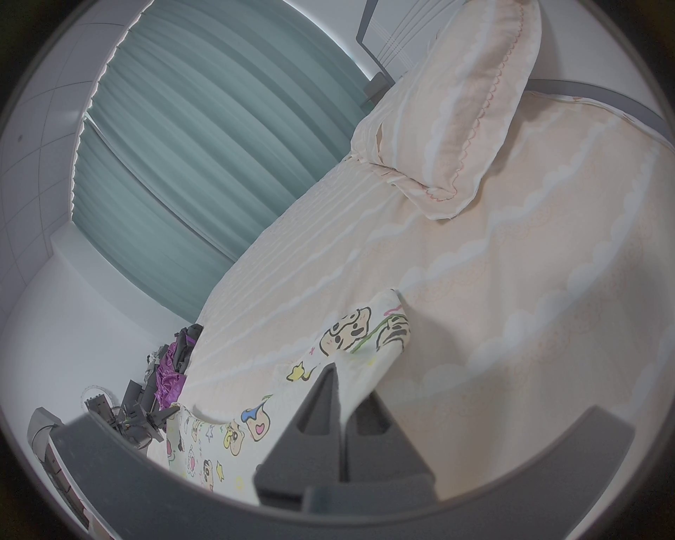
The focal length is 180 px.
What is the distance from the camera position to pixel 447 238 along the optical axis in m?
0.143

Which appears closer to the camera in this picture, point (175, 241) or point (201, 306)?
point (175, 241)

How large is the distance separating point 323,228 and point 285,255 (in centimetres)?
13.5

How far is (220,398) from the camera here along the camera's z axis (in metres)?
0.232

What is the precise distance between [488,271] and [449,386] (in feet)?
0.260

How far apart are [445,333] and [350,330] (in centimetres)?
6.4

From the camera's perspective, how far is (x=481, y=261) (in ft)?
0.361

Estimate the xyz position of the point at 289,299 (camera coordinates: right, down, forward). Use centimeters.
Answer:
(-7.2, 4.4, 27.0)

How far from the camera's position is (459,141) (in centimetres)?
14.9

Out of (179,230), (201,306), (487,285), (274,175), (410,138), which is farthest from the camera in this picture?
(201,306)

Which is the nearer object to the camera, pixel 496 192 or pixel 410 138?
pixel 496 192

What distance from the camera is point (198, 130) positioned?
0.879 metres

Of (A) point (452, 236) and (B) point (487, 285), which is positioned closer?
(B) point (487, 285)

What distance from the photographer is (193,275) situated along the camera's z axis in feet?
5.265

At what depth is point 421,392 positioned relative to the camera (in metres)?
0.087

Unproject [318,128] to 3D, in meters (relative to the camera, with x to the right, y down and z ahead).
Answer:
(-0.121, -0.928, 1.004)

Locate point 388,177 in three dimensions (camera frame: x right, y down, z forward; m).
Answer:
(0.088, -0.160, 0.286)

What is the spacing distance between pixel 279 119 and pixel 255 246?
84.9 cm

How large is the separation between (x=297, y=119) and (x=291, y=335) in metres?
1.304

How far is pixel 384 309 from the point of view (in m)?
0.119

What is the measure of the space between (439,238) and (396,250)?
0.042m

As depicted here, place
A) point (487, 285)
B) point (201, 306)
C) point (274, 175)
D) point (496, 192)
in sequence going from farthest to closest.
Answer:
point (201, 306) > point (274, 175) > point (496, 192) > point (487, 285)

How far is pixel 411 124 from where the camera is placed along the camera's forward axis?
7.06 inches
